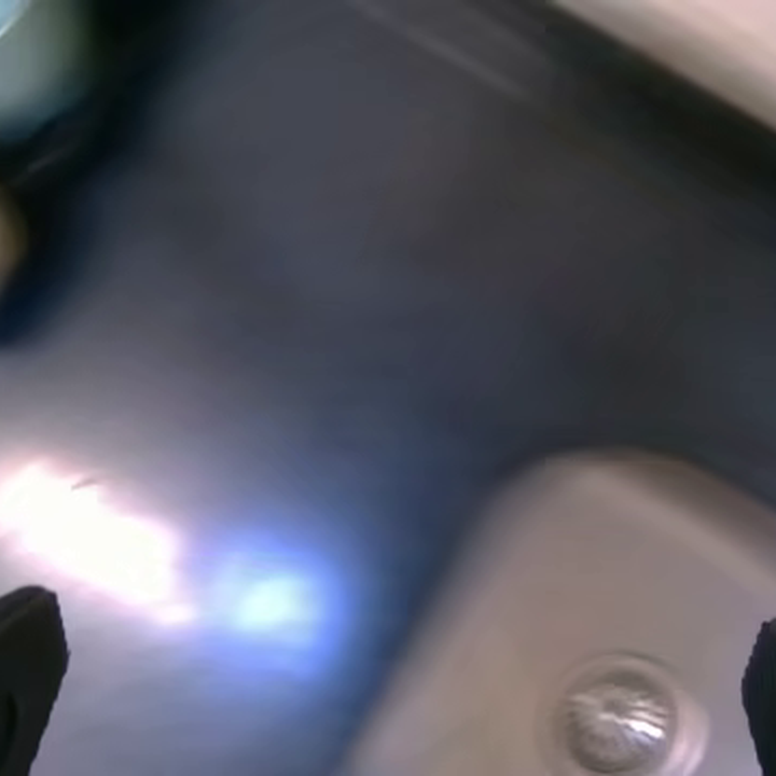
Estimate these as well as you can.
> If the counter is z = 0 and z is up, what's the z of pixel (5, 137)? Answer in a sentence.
Pixel (5, 137) is 3.4 cm above the counter.
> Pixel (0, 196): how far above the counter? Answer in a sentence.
Pixel (0, 196) is 2.4 cm above the counter.
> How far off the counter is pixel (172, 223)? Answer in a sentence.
Relative to the counter, the height of pixel (172, 223) is 0.0 cm.
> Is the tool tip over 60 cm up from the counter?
no
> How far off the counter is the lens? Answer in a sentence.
The lens's height over the counter is 32.5 cm.
